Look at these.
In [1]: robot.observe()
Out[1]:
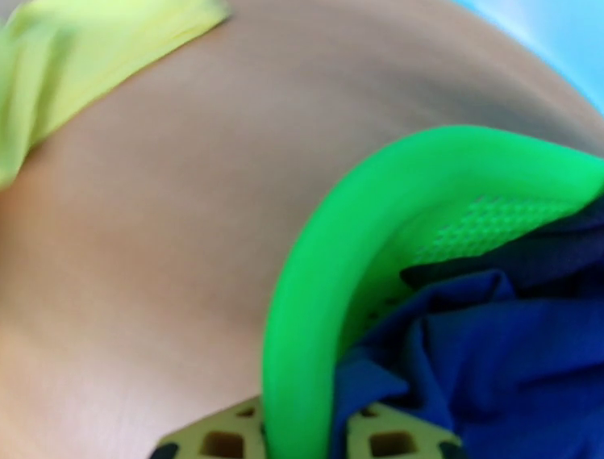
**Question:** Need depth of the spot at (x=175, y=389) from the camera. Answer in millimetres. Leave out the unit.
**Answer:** 152

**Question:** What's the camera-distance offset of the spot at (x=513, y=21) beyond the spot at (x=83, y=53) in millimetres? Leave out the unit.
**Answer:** 54

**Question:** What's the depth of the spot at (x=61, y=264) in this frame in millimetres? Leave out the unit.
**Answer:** 159

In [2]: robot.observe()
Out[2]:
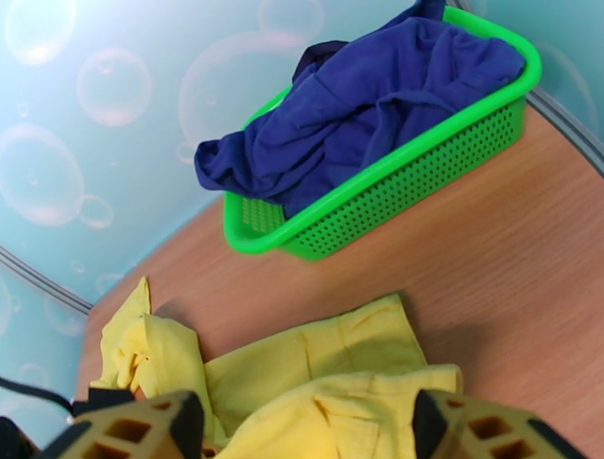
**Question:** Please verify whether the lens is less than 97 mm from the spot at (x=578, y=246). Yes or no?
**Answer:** no

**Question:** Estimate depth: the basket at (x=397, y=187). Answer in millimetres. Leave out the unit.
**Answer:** 301

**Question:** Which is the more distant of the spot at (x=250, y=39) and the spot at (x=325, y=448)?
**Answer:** spot at (x=250, y=39)

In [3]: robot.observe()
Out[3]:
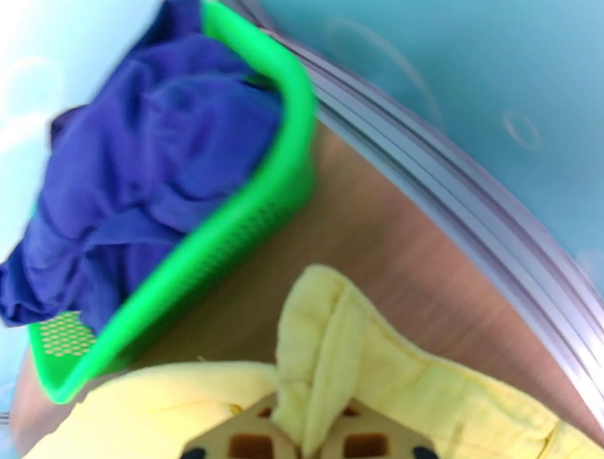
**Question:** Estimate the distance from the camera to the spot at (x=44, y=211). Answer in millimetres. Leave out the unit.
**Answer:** 206

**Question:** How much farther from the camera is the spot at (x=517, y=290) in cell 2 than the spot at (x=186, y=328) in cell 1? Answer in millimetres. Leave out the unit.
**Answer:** 69

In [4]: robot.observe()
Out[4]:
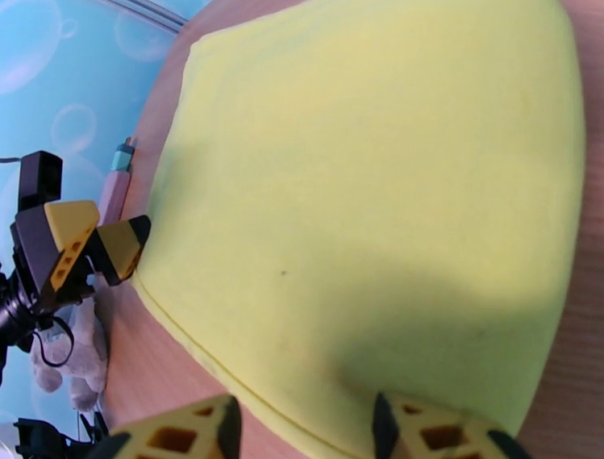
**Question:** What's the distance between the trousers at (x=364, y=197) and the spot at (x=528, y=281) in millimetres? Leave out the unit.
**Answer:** 76

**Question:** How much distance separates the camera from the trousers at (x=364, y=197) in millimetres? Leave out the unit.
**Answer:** 142

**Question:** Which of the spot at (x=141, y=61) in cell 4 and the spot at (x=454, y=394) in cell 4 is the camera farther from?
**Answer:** spot at (x=141, y=61) in cell 4

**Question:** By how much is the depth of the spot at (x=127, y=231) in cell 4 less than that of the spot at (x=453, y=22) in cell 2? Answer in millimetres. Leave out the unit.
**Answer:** 54

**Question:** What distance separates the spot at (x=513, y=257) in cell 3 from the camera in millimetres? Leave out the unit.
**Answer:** 204

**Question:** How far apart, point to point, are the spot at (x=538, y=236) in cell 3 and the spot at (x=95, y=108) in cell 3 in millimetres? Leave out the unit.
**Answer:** 347

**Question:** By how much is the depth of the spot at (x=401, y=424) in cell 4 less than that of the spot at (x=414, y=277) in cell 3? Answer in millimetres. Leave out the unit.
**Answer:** 140

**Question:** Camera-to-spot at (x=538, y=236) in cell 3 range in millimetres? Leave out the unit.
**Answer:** 219

